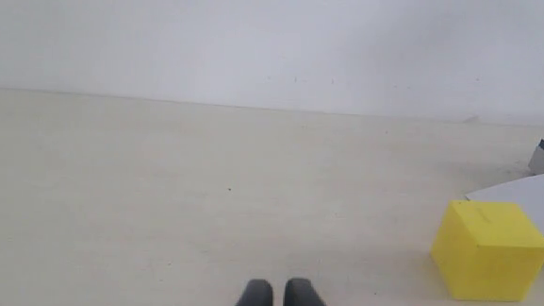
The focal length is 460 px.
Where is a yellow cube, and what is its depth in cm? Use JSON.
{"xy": [489, 252], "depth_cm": 35.8}
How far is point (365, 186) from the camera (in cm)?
52.7
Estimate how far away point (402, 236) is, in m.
0.452
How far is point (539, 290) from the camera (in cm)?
40.3
